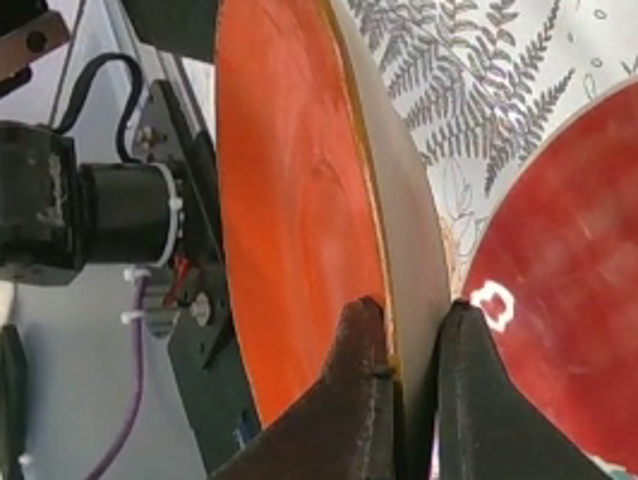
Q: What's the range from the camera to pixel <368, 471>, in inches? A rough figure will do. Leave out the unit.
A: 3
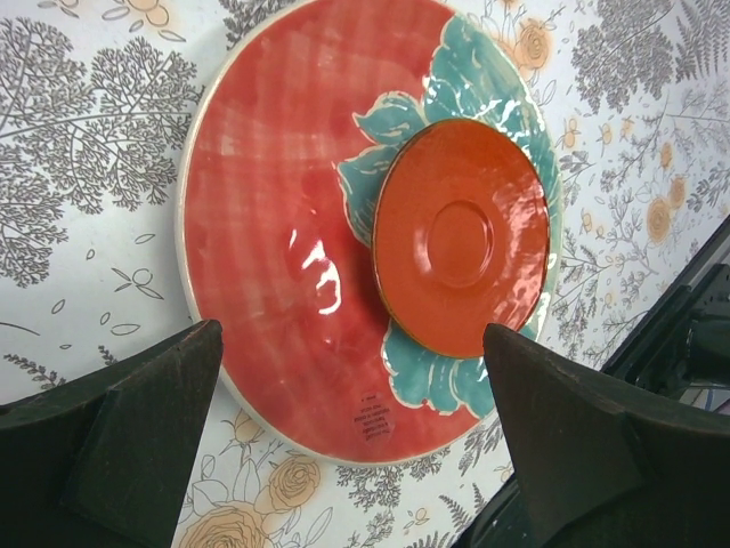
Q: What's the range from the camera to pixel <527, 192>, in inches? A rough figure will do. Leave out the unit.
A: 10
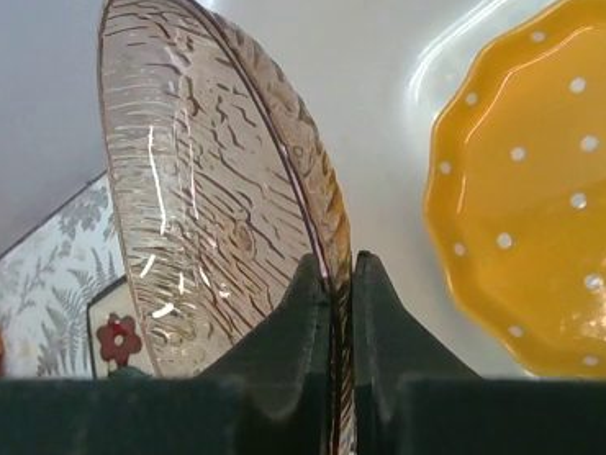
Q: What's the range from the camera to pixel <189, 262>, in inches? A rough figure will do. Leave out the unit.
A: 8
